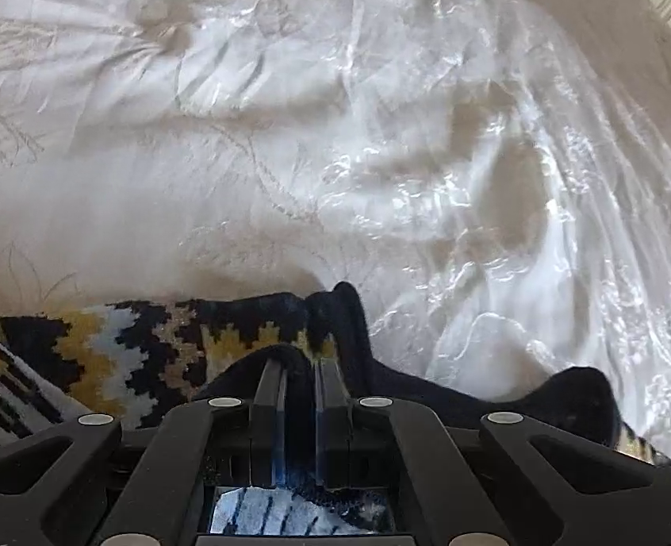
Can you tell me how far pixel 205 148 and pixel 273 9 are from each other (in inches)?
7.08

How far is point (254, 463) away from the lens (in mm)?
102

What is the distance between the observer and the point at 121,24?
0.316m

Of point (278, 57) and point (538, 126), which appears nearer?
point (278, 57)

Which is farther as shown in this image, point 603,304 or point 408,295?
point 603,304

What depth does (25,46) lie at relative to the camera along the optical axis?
0.884ft

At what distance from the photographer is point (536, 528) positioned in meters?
0.071

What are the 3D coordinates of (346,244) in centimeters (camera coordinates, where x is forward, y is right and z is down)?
(30.9, 0.6, -1.5)

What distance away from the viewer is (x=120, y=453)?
0.291ft

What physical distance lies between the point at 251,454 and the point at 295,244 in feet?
0.641

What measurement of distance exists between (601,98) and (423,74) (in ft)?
1.172

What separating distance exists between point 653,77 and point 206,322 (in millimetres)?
993

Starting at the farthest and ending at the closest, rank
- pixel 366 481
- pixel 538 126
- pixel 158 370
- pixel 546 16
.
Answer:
pixel 546 16 → pixel 538 126 → pixel 158 370 → pixel 366 481

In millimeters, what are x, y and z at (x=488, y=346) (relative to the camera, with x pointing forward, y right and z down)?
(321, 85, 41)

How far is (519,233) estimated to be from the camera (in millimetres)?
387

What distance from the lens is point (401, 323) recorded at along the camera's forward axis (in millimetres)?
299

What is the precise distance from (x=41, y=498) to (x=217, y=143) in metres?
0.256

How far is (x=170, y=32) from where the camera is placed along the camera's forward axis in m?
0.334

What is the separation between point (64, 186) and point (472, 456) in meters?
0.216

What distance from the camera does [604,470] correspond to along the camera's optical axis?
0.080m

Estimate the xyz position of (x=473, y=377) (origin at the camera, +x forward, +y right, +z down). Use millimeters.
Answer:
(304, 73, 55)

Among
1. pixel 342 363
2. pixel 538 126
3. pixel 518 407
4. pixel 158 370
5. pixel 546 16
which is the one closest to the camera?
pixel 158 370
